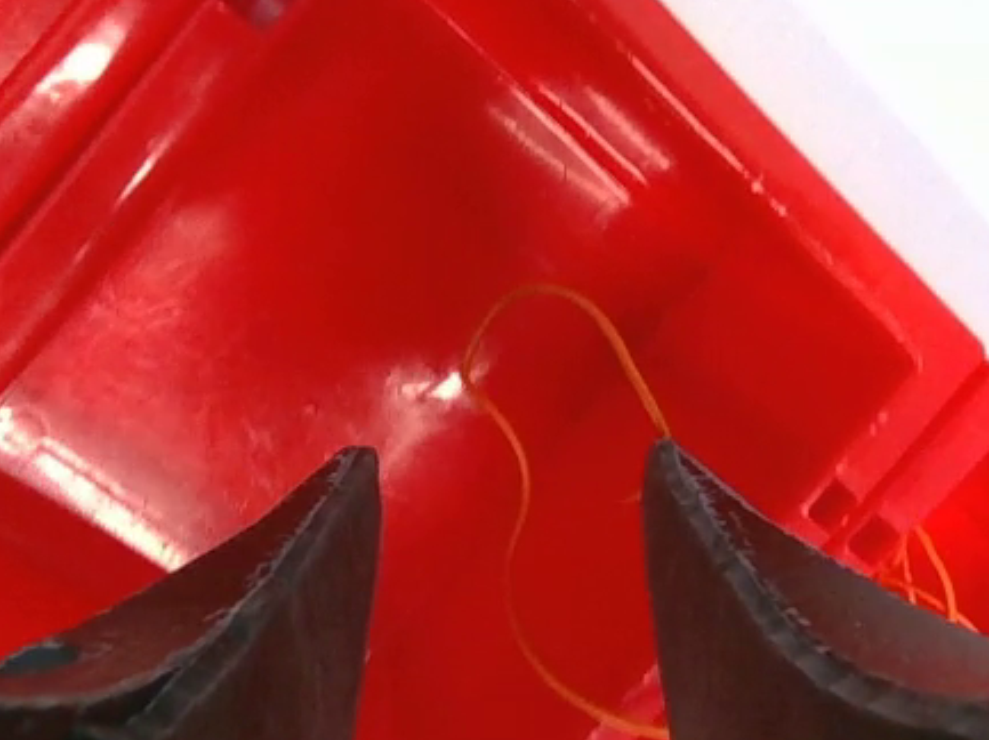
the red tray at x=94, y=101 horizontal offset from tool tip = 4.9cm left.
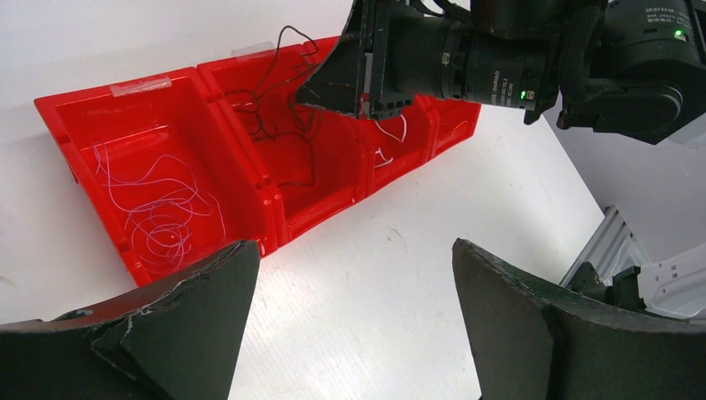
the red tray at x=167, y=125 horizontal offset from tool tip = 19.2cm left.
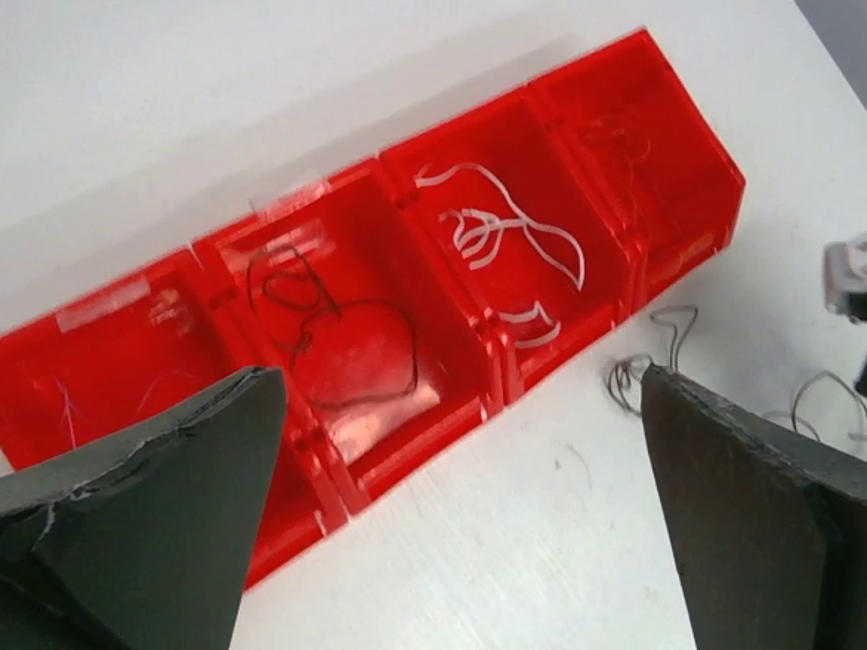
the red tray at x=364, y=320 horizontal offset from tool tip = 6.9cm left.
